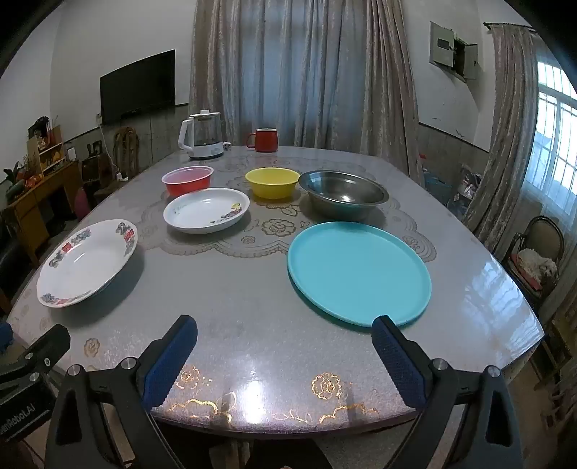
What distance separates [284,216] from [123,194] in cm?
46.3

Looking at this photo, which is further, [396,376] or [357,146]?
[357,146]

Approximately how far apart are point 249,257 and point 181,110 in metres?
2.137

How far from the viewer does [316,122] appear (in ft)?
5.605

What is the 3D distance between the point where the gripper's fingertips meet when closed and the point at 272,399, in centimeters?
9.3

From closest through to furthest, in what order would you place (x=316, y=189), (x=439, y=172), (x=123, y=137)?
(x=316, y=189)
(x=123, y=137)
(x=439, y=172)

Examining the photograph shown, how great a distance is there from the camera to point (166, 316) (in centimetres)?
21.4

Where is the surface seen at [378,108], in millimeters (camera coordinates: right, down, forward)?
(817, -1230, 1486)

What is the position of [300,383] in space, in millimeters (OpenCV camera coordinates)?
(15, 116, 170)

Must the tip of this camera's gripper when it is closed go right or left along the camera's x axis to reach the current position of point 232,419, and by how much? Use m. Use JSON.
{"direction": "left", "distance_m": 0.043}

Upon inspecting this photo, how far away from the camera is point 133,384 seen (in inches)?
1.97

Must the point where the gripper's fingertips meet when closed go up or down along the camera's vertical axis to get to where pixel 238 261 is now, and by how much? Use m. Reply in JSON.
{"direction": "up", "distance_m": 0.024}

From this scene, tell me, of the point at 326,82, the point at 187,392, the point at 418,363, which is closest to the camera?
the point at 418,363

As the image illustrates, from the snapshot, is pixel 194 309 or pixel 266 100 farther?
pixel 266 100

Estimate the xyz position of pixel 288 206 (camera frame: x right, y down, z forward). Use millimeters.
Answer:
(10, -89, 432)

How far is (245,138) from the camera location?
1.811 meters

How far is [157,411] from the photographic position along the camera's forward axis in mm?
134

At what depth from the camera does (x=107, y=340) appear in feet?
0.575

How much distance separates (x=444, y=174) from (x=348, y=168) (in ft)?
7.421

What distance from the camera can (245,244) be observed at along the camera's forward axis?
1.073 ft

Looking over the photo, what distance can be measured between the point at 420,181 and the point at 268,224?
73.69 inches

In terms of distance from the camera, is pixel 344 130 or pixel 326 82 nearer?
pixel 326 82

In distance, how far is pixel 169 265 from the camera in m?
0.279

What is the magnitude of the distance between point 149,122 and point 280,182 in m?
2.153

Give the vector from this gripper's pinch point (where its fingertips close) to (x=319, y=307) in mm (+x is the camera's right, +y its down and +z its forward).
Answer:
(37, 22, 98)

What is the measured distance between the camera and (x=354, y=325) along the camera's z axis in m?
0.221

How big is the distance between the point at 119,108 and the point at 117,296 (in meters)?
2.512
